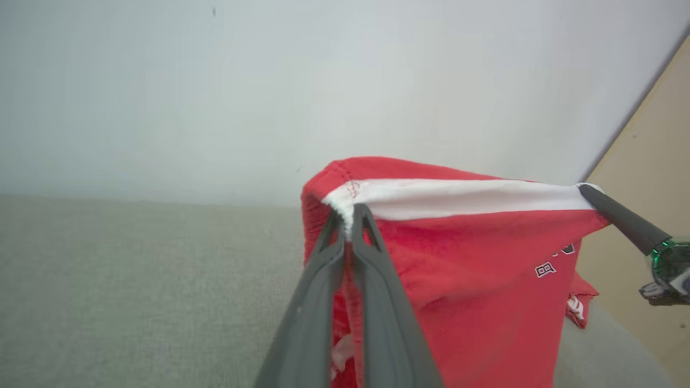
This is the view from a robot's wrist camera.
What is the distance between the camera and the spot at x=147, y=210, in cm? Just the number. 29.8
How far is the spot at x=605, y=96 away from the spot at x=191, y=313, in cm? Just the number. 124.0
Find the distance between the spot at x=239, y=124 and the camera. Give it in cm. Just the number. 44.3
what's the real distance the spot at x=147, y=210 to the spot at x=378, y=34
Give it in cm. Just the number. 44.2
